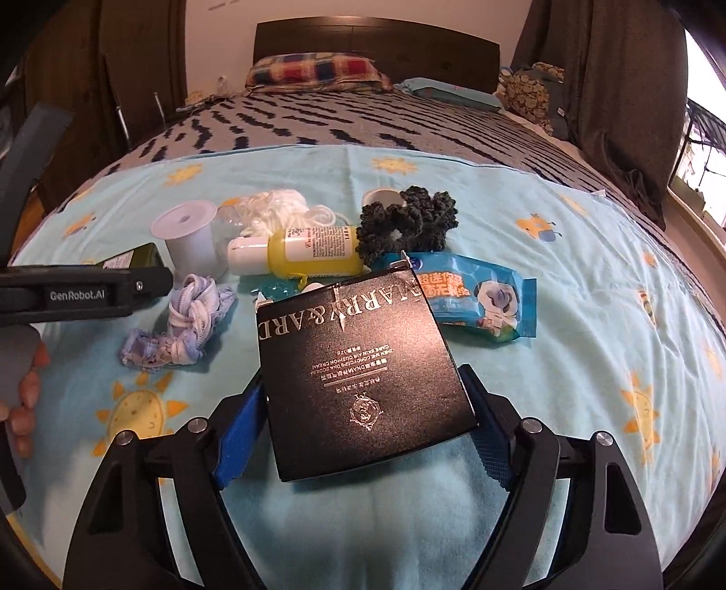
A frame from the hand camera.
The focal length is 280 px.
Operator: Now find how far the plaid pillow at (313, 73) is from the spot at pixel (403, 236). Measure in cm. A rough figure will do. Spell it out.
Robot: One hundred twenty-nine centimetres.
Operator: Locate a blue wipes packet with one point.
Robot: (480, 295)
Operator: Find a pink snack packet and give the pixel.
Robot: Pink snack packet not found.
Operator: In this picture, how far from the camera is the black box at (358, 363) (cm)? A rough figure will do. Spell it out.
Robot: Ten centimetres.
